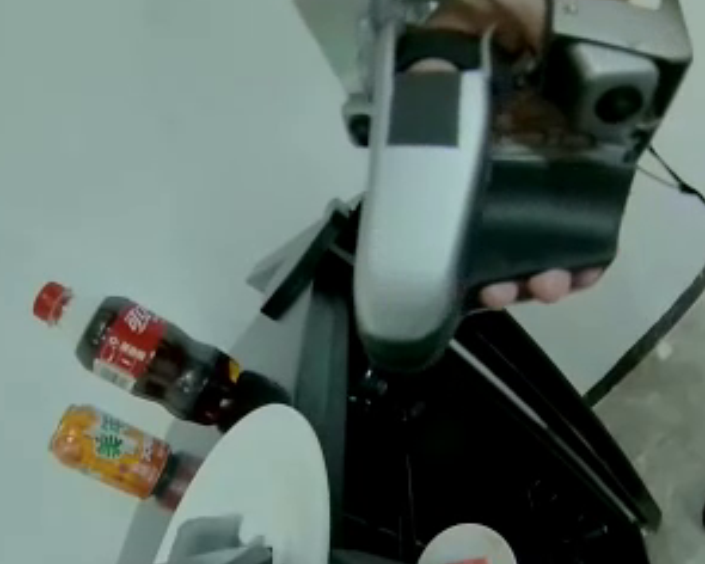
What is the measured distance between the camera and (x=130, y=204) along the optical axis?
0.576 metres

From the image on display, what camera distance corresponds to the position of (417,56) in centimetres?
10.5

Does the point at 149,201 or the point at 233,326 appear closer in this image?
the point at 149,201

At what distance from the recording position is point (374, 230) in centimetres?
9.3

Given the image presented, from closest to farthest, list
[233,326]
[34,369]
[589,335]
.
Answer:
[34,369] → [233,326] → [589,335]

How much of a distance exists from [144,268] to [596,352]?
1.122 m

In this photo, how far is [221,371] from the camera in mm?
250

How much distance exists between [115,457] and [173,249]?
0.440 m

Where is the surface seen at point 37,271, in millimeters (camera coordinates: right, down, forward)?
(-598, -57, 551)

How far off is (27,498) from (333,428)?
449 millimetres

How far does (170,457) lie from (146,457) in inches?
1.01

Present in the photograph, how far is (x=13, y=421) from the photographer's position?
0.344 m

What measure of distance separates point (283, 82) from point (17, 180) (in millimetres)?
500

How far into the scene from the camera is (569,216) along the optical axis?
0.435ft

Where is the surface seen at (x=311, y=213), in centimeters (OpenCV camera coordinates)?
(-7.0, -12.3, 66.1)

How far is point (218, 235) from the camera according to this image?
24.89 inches

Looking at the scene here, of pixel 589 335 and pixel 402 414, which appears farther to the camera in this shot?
pixel 589 335

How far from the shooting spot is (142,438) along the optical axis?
0.925 ft

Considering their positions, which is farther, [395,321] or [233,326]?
[233,326]

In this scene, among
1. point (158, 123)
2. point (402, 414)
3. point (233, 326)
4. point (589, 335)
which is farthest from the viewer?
point (589, 335)

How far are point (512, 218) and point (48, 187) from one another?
2.375 feet

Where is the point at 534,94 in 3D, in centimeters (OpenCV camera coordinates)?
(7.3, -7.7, 14.1)

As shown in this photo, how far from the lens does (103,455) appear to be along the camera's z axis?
24.9 centimetres
